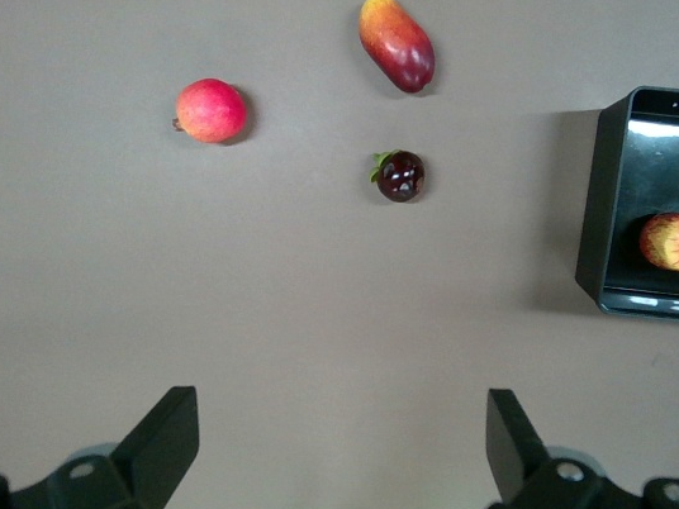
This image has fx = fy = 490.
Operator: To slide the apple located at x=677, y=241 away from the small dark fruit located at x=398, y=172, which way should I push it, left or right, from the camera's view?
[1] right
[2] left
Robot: 1
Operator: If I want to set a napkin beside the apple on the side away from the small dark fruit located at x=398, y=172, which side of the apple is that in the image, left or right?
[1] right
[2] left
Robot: 1
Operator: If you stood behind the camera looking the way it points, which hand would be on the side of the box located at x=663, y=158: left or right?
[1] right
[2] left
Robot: 1
